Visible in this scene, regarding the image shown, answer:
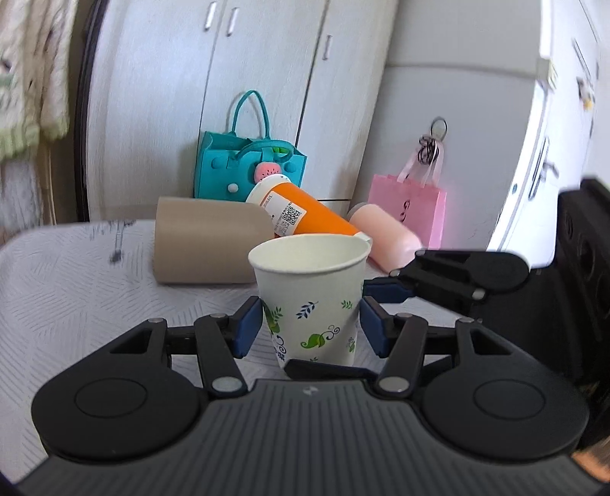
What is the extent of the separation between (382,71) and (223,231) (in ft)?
3.667

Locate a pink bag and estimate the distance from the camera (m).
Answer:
(412,205), 0.907 m

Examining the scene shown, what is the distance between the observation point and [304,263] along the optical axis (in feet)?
0.538

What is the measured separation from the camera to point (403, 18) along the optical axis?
3.000 feet

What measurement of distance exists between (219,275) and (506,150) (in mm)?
831

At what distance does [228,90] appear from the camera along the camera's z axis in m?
0.756

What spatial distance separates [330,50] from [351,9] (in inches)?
8.29

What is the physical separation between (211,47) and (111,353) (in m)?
0.856

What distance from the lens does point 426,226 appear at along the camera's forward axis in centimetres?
84.2

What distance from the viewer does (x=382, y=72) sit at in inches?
40.57

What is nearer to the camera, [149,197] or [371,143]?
[149,197]

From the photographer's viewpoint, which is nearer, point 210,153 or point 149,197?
point 210,153

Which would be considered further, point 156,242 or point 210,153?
point 210,153

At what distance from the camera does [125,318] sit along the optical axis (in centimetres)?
18.3

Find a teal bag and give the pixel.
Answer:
(244, 168)

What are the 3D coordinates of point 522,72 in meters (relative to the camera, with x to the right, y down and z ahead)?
(0.636, -0.481, 0.556)

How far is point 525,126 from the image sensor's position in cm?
59.0

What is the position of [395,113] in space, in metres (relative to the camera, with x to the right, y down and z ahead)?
(0.355, -0.494, 1.047)

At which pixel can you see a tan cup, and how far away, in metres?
(206, 244), 0.218 metres

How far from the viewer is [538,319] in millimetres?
106

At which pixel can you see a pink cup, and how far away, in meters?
(385, 237), 0.341 meters

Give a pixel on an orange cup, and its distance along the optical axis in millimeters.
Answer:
(305,217), 296 millimeters
